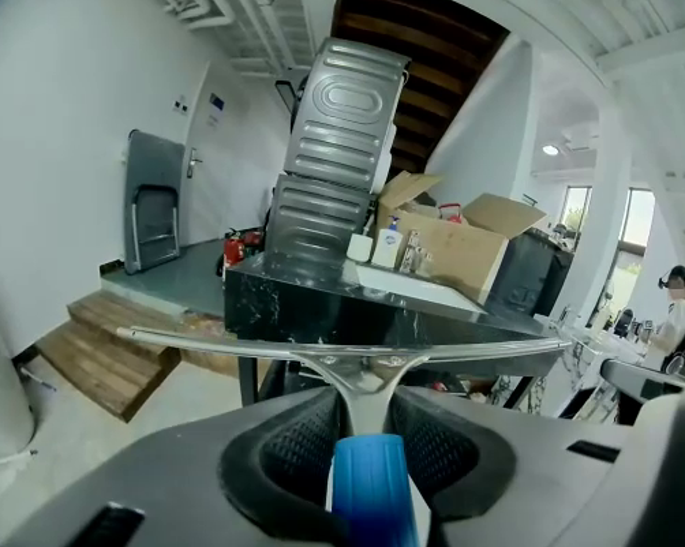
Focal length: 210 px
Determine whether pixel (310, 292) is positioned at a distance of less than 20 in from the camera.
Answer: Yes
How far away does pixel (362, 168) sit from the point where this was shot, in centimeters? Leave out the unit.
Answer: 104.1
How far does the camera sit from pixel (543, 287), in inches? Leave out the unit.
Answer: 49.3
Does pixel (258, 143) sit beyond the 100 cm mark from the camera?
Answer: Yes
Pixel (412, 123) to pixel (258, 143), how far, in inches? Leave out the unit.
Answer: 100.9
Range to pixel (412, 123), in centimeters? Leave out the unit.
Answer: 191.5
